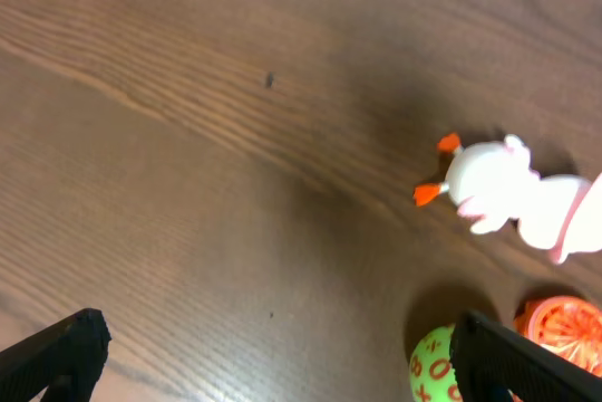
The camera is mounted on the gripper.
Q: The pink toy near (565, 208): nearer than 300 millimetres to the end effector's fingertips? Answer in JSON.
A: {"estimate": true}
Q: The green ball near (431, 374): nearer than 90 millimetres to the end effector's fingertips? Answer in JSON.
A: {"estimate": false}
